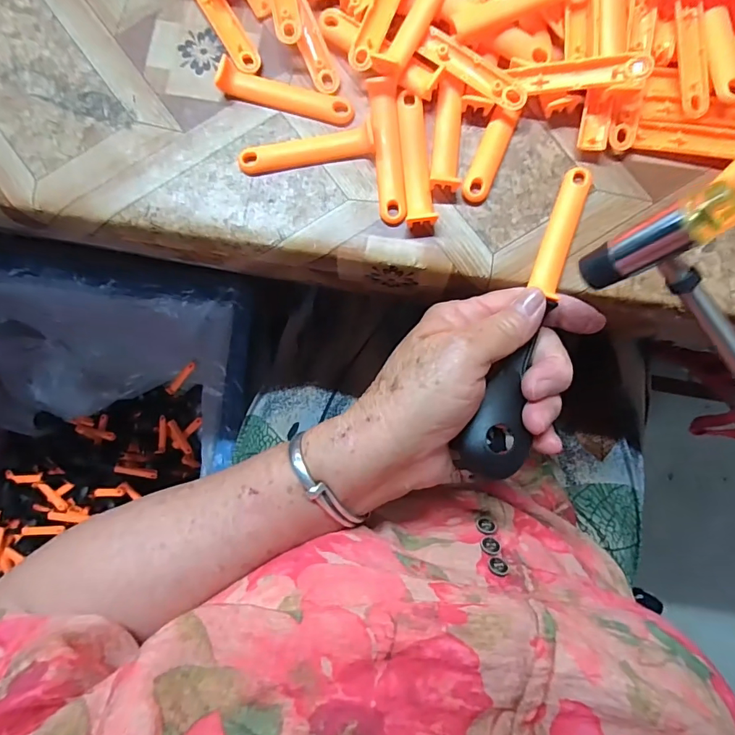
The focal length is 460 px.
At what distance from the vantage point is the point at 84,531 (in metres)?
0.239

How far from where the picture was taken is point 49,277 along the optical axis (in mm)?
567

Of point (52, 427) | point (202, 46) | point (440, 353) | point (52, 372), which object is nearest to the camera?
point (440, 353)

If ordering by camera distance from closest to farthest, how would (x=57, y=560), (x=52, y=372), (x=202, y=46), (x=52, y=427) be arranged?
(x=57, y=560)
(x=202, y=46)
(x=52, y=372)
(x=52, y=427)

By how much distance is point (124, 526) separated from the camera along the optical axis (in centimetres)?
23.2

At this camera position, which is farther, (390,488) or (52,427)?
(52,427)

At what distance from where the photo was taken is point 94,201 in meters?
0.261

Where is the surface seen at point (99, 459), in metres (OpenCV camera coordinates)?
(-0.524, 0.180, 0.897)

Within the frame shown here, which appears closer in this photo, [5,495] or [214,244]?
[214,244]

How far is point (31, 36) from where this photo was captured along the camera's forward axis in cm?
26.7

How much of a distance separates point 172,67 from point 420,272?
0.611 feet

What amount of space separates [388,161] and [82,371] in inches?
29.65

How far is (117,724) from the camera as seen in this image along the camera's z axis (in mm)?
142

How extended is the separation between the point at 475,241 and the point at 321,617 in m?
0.196

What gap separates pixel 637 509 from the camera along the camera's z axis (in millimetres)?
385

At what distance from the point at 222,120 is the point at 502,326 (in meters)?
0.196

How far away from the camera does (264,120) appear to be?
0.261 m

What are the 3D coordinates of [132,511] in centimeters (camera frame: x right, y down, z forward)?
(-12.2, 7.4, 23.8)

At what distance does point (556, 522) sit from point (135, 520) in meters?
0.269

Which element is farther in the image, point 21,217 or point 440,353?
point 21,217

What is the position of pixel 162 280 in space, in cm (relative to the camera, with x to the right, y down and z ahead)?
(-24.1, -10.2, 54.2)

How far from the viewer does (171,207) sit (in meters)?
0.260

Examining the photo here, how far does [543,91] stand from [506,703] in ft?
0.955
